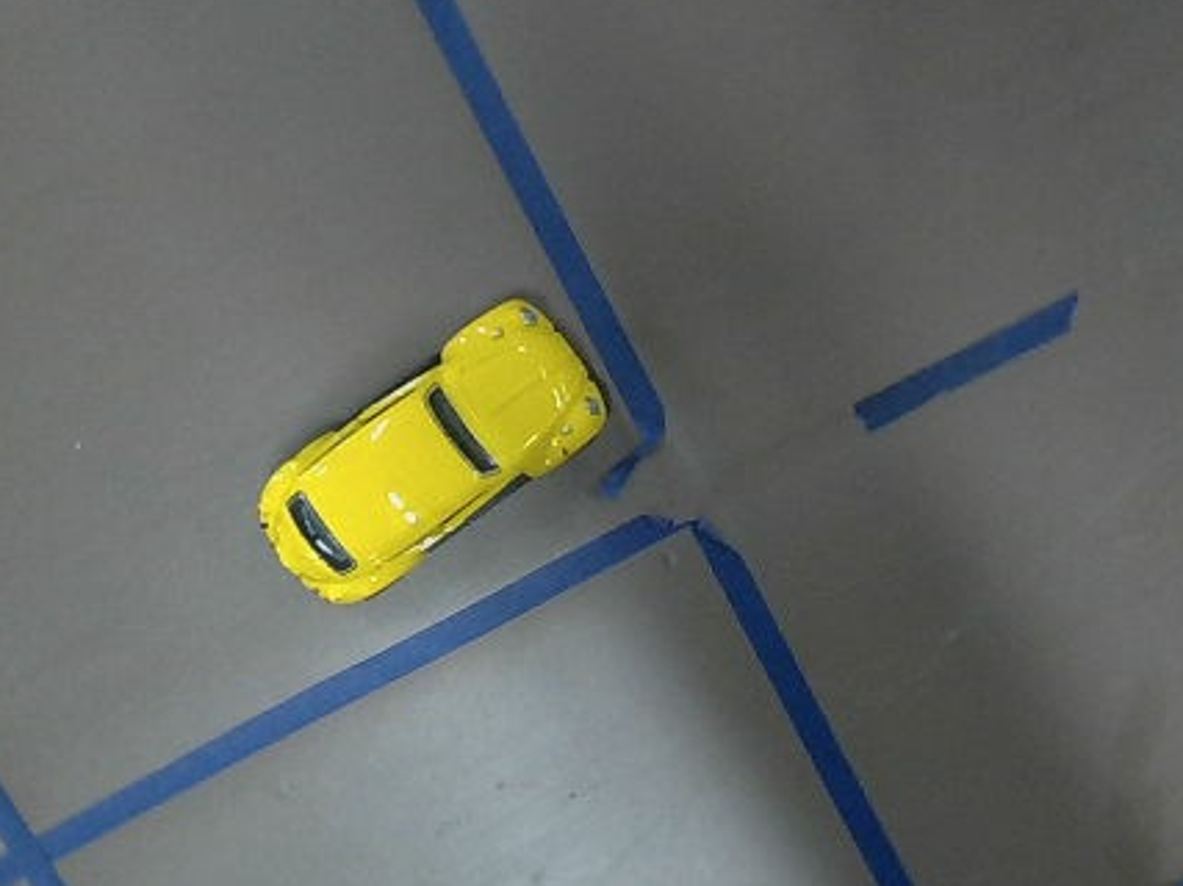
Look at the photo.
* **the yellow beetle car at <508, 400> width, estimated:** 4.1 centimetres
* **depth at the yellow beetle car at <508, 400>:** 36.3 centimetres
